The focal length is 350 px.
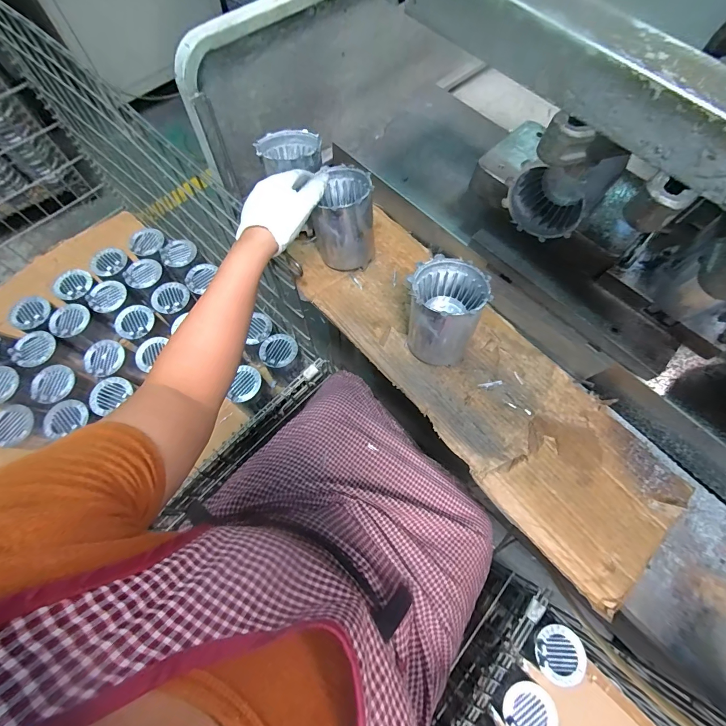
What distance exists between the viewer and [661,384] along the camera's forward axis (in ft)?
1.51

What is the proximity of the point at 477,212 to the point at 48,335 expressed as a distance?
37.68 inches

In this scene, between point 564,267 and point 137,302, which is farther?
point 137,302

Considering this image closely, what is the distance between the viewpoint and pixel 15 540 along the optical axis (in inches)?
6.97

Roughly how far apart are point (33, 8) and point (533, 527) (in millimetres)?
2147

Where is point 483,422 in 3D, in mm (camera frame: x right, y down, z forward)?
(164, 81, 477)

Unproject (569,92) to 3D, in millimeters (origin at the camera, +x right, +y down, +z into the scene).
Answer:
(147, -193, 250)

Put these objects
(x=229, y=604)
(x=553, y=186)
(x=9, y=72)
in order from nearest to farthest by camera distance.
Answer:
(x=229, y=604) → (x=553, y=186) → (x=9, y=72)

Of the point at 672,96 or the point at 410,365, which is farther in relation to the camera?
the point at 410,365

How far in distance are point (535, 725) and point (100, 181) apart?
178.6 centimetres

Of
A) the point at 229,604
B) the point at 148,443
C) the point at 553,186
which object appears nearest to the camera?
the point at 229,604

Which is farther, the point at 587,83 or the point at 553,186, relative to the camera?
the point at 553,186

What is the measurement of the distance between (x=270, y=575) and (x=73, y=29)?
210.9 centimetres

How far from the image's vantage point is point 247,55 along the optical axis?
0.46 meters

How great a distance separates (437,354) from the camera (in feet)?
1.55

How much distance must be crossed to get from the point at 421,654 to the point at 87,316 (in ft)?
3.10

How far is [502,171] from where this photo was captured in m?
0.46

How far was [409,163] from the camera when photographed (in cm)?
58.2

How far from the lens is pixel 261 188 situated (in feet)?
1.42

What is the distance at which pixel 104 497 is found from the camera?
22.2 cm

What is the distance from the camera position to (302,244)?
0.57m

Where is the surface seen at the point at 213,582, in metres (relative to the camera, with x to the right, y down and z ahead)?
(-0.100, 0.146, 0.233)

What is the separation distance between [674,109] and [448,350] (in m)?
0.30
